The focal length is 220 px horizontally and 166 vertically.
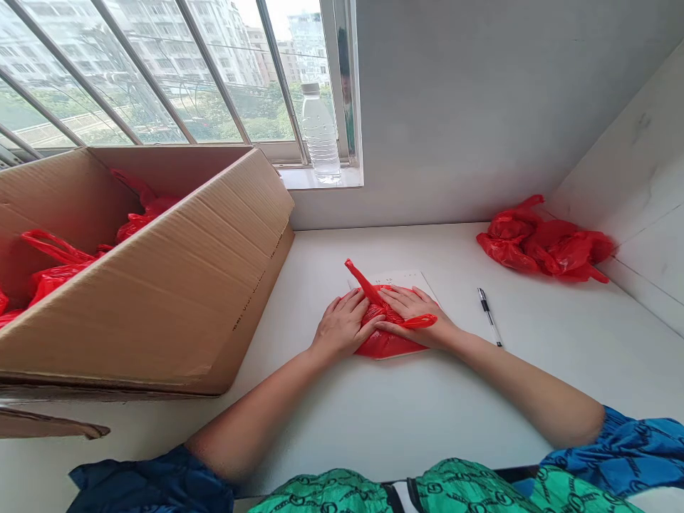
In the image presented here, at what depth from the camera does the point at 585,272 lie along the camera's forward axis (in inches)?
15.85

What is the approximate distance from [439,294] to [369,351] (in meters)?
0.20

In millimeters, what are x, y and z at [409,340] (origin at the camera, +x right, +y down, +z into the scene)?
(108, 177, 348)

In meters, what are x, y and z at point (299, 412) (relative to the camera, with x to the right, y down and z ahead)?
(-0.054, 0.273, 0.308)

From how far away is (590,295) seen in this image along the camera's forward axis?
442mm

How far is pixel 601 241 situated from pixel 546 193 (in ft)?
0.73

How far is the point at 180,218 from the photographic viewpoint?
26.0 centimetres

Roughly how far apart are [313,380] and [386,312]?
0.541ft

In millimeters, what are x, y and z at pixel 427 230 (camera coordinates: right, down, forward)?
(256, -102, 638)

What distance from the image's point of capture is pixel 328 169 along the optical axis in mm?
532

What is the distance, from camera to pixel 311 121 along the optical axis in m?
0.43

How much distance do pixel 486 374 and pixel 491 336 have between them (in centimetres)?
9.9

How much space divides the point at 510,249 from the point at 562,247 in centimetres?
12.2

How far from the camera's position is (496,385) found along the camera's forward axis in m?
0.28

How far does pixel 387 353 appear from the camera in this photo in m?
0.35

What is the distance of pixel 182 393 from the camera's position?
11.84 inches

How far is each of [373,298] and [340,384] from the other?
0.571ft

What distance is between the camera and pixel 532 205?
1.808 feet
